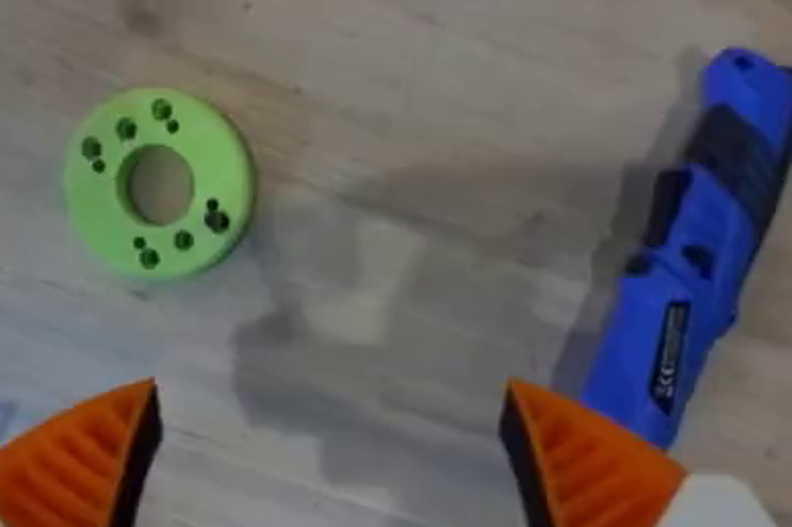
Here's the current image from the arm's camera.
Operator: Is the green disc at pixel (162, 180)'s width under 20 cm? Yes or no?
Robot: yes
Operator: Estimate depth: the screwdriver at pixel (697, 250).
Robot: 33.9 cm
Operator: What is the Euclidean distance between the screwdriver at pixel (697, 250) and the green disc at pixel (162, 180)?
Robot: 25.3 cm
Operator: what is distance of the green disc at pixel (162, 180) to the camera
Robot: 36.6 cm
